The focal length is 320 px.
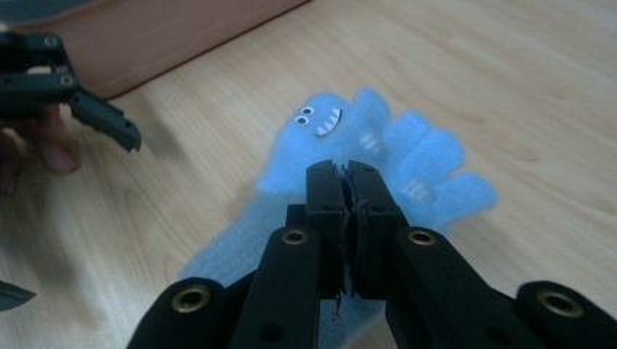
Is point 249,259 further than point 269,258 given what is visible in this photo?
Yes

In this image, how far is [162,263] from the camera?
0.184m

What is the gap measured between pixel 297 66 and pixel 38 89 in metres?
0.171

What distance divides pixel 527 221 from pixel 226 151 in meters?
0.196

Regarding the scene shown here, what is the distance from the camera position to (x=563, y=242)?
7.07 inches

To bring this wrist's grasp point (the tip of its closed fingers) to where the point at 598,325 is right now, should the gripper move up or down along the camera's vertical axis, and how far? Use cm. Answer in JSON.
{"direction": "down", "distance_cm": 1.8}

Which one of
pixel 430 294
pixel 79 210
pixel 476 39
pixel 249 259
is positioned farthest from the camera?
pixel 476 39

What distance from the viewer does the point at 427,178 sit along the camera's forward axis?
17.9cm

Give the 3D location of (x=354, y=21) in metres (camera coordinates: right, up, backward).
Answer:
(0.043, 0.141, -0.291)

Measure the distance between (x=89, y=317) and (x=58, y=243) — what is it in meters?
0.054

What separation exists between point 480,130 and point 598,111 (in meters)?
0.089

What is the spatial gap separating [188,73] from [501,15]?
28.5 centimetres

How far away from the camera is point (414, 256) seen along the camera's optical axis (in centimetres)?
6.6

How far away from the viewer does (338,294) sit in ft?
0.268

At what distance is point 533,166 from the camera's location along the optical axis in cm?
20.5

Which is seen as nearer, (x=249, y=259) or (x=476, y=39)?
(x=249, y=259)

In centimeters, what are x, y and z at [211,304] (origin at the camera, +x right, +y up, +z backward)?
(-1.7, -2.3, -5.5)

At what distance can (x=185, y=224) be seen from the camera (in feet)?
0.642

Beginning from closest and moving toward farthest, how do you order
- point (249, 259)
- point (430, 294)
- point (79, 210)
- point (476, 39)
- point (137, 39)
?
1. point (430, 294)
2. point (249, 259)
3. point (79, 210)
4. point (137, 39)
5. point (476, 39)

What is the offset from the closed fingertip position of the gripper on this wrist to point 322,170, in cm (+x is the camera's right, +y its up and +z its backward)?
(-0.4, 0.8, 0.1)

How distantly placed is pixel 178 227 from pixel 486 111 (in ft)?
0.750

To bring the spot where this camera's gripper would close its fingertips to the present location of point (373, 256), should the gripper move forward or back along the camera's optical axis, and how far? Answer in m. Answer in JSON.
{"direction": "back", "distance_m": 0.034}

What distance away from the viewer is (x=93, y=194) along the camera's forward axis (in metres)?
0.209

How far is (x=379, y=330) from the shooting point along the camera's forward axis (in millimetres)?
161

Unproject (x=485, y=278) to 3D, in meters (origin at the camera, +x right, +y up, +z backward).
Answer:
(0.097, -0.057, -0.172)

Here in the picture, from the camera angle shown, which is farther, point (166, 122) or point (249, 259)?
point (166, 122)

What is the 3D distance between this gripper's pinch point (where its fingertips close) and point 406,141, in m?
0.096
